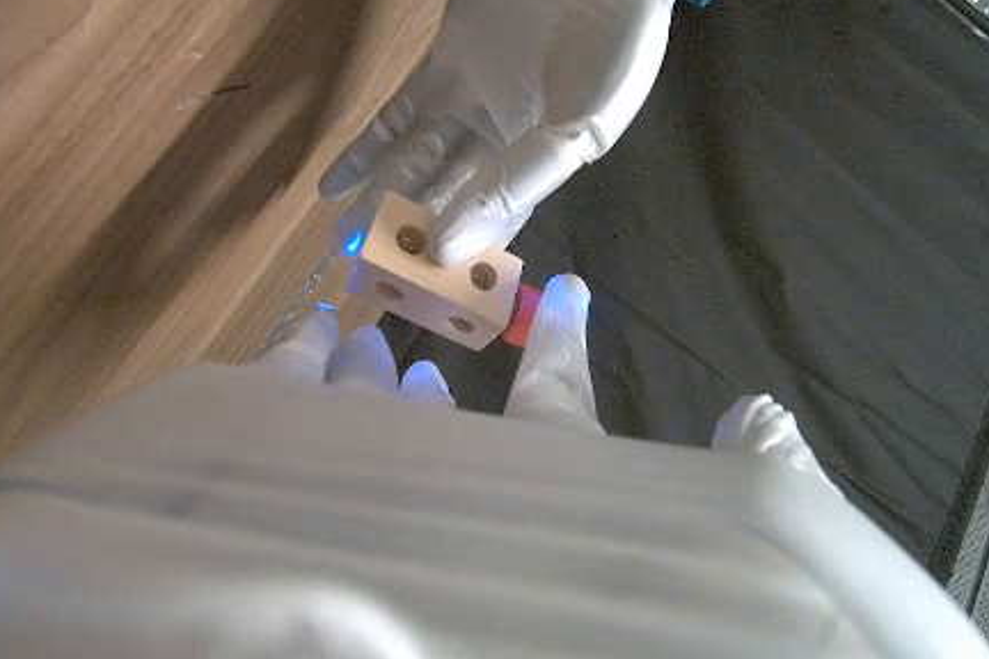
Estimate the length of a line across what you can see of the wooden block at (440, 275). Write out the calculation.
Real size ≈ 6.1 cm
Edges: (366, 239), (511, 311)
Size in pixels = √((511 − 366)² + (311 − 239)²) = 162 px
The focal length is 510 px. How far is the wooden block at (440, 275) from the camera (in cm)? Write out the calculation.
Depth = focal length × real size ÷ size in pixels = 510 × 6.1 ÷ 162 = 19.2 cm
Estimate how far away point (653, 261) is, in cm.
74.5
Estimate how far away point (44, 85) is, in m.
0.151
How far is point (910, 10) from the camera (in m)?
0.878
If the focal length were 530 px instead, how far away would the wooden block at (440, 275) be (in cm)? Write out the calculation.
Depth = focal length × real size ÷ size in pixels = 530 × 6.1 ÷ 162 = 20.0 cm
